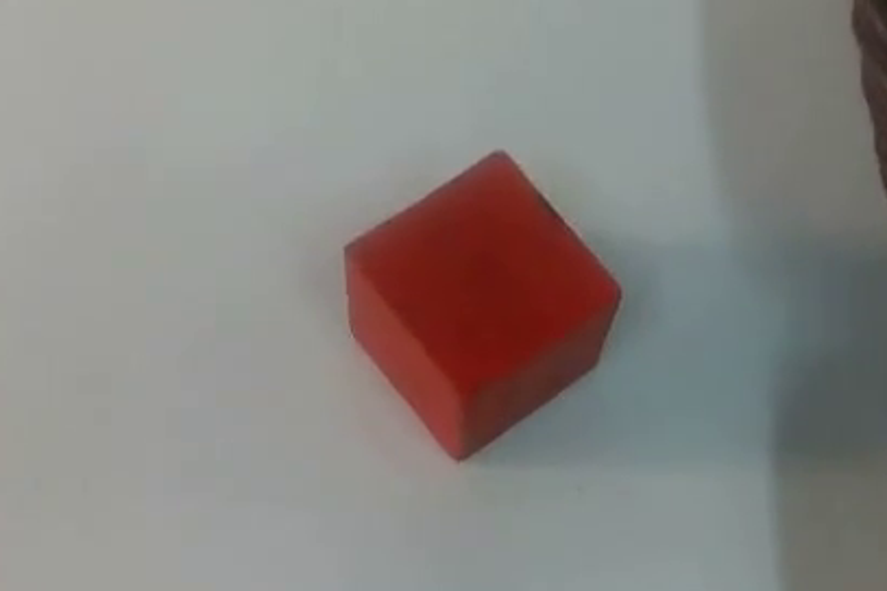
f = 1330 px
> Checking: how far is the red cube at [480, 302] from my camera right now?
12.5 in
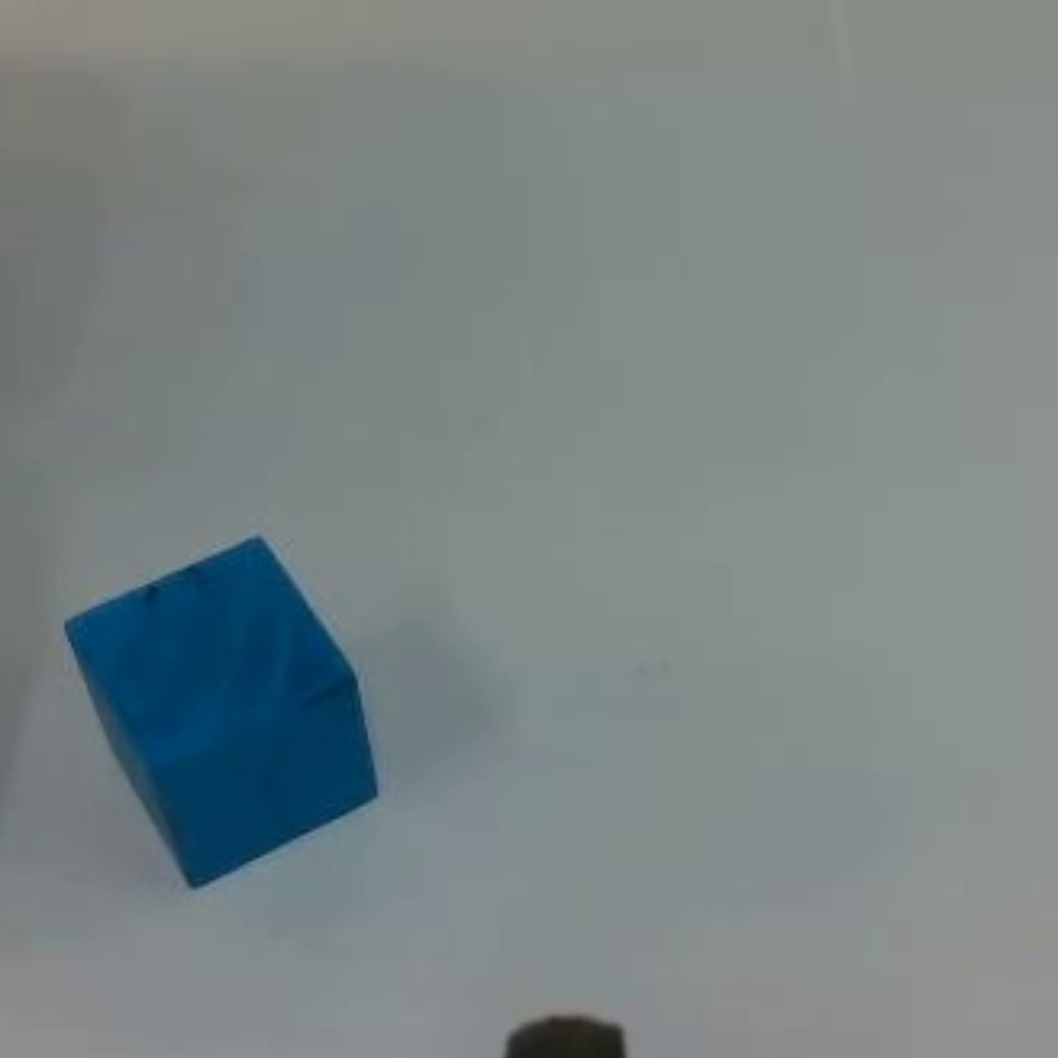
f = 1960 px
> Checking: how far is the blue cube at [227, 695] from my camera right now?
16.7 in
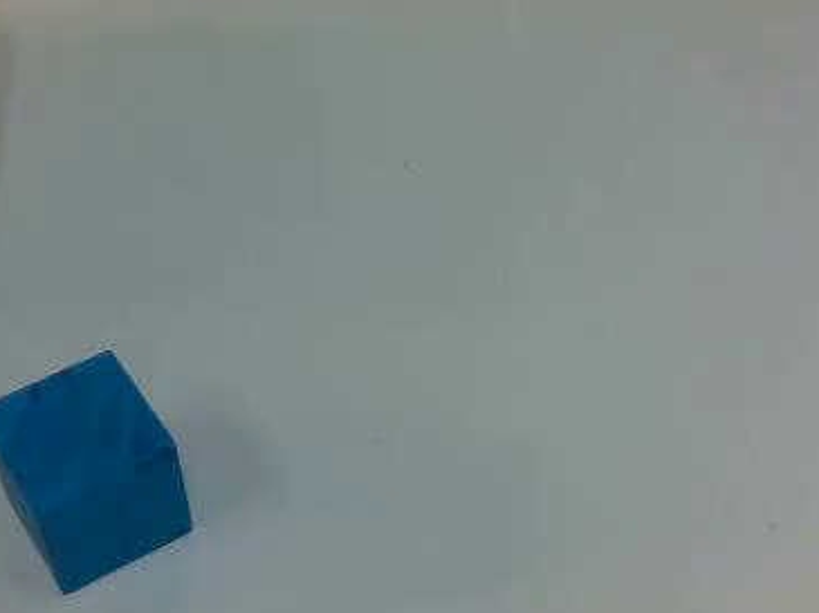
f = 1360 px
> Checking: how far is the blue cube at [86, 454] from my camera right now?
16.8 in
